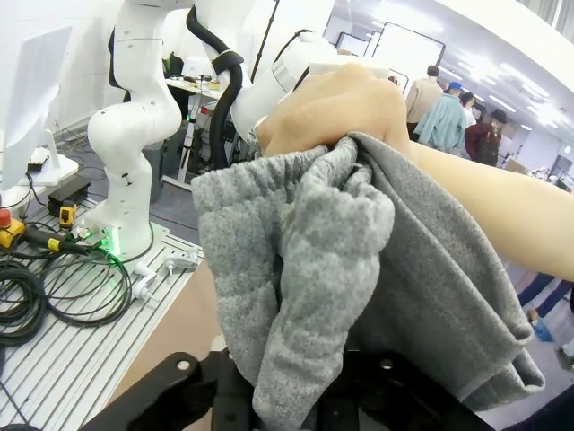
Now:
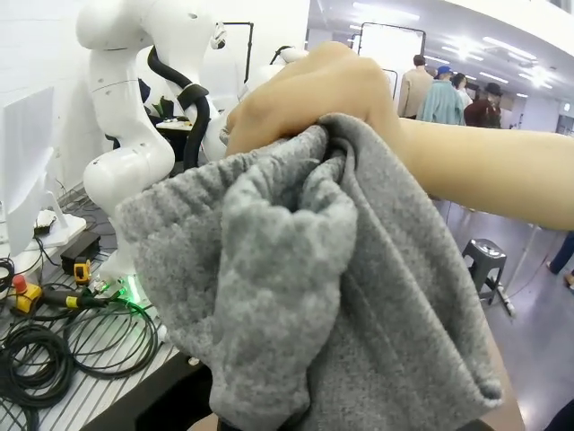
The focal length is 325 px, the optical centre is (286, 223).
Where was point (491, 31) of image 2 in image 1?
[510, 60]
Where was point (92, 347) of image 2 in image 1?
[67, 293]
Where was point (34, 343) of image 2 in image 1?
[10, 279]
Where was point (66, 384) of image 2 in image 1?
[37, 326]
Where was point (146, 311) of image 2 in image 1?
[125, 265]
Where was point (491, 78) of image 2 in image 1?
[499, 104]
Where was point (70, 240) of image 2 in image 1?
[60, 181]
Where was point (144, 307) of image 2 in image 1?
[123, 261]
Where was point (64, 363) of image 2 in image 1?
[37, 304]
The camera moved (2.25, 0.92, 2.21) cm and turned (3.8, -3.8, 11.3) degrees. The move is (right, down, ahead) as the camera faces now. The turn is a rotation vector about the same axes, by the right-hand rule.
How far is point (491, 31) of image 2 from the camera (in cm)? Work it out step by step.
Match in image 1: (510, 60)
Lens distortion: too large to triangulate
Depth by eye ≈ 359.5 cm
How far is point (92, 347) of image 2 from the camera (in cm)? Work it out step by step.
Match in image 1: (67, 293)
Lens distortion: too large to triangulate
Depth by eye ≈ 61.0 cm
